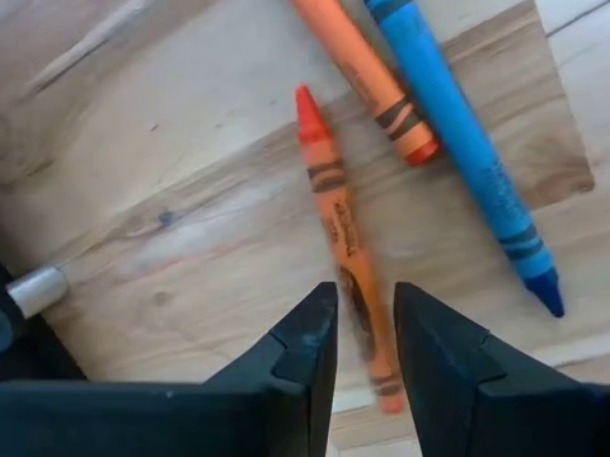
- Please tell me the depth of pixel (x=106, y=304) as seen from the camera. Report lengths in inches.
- 5.8 inches.
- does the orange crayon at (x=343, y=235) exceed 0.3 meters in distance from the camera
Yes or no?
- No.
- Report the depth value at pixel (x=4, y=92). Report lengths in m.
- 0.126 meters.
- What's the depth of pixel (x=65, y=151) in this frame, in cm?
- 12.7 centimeters.
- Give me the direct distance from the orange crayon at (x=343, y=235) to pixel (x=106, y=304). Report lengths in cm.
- 9.2 centimeters.
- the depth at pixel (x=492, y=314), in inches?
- 4.2 inches.
